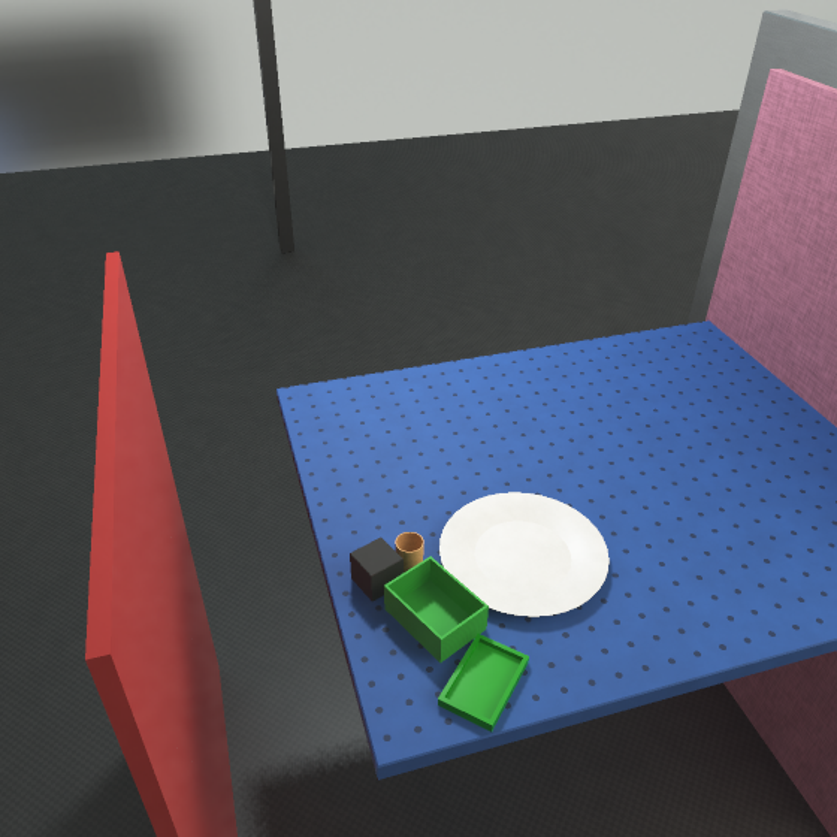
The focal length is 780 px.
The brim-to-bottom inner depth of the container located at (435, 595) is 44 millimeters.
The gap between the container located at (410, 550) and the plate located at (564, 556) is 26 millimeters.
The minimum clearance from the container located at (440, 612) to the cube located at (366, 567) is 17 millimeters.
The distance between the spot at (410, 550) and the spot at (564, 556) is 227 millimeters.
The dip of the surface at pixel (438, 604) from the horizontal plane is 0 deg.
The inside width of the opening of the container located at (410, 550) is 38 millimeters.
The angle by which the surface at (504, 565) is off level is 0 deg.
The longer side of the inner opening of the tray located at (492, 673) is 100 millimeters.
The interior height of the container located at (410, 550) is 43 millimeters.
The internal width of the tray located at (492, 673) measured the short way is 61 millimeters.
